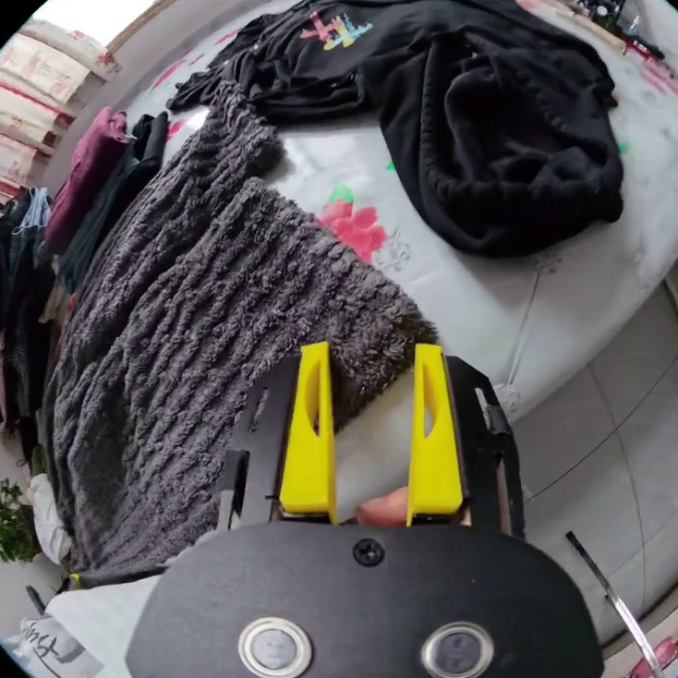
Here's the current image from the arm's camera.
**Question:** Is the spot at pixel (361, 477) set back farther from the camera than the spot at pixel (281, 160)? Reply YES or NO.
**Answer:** NO

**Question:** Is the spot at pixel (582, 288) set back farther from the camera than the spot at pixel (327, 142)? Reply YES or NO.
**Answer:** NO

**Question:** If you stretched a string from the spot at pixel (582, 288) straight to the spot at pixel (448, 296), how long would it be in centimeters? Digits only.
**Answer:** 12.6

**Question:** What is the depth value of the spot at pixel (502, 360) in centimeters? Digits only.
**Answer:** 17.9

